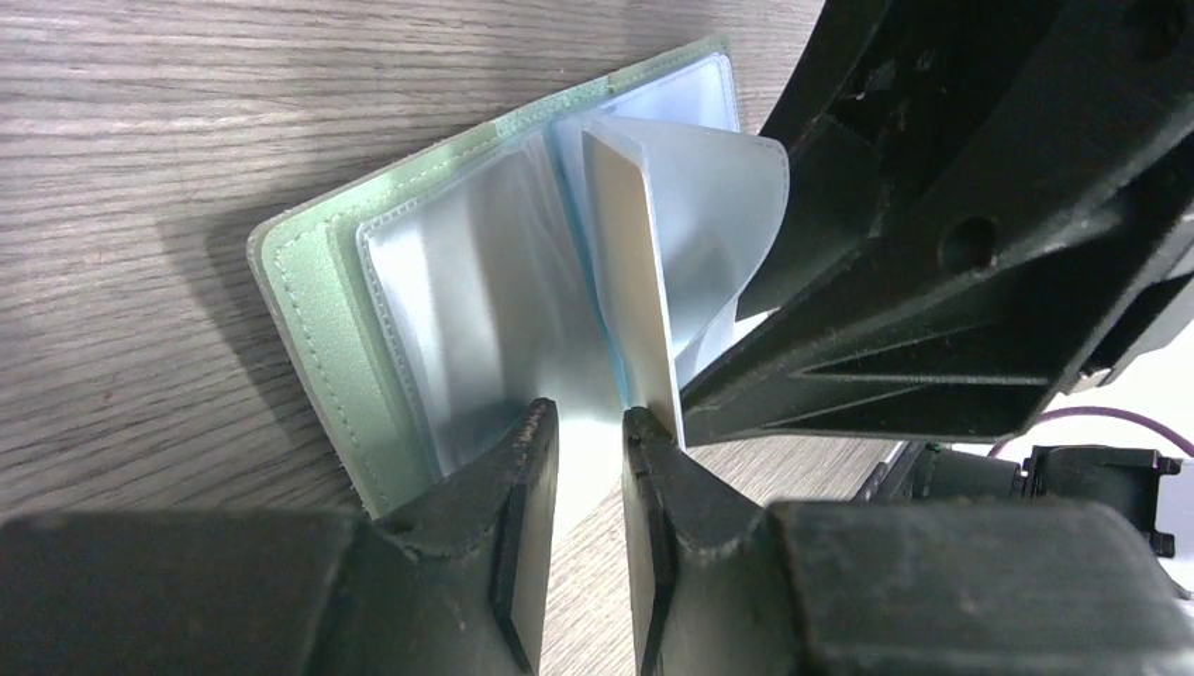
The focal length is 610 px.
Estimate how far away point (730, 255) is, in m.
0.132
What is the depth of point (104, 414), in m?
0.088
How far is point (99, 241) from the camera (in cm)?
8.5
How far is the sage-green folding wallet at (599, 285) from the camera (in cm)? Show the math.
True size ≈ 10.0 cm
Opposite edges: (318, 412), (783, 203)
Size in the image = √((783 - 318)² + (412 - 203)²) = 510 px
Distance = focal length × true size / size in the image = 610 × 10.0 / 510 = 12.0 cm
